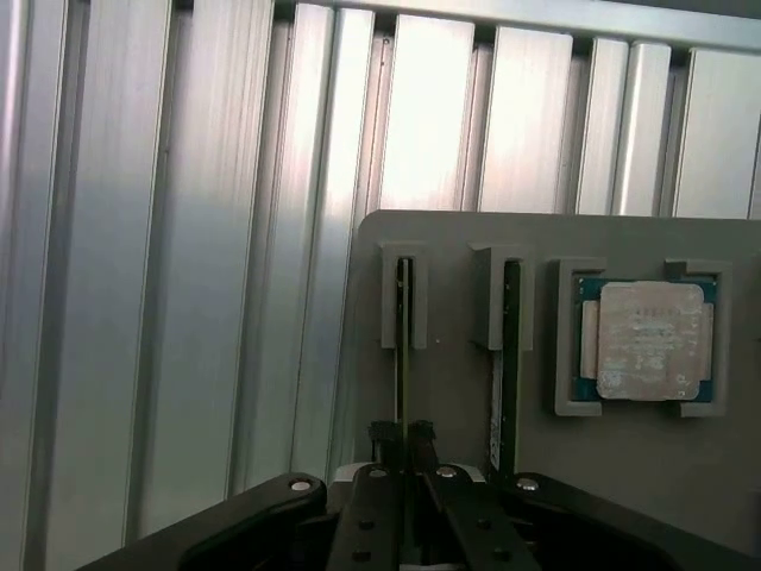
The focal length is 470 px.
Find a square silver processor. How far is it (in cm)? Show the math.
Position in the image: (651, 342)
Opposite edges: (653, 282), (653, 400)
Apparent size = 400 − 282 = 118 px
Actual size ≈ 4.2 cm
Distance = focal length × actual size ÷ apparent size = 470 × 4.2 ÷ 118 = 16.7 cm
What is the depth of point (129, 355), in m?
0.182
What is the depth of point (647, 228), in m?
0.179
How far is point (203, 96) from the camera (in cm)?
18.3
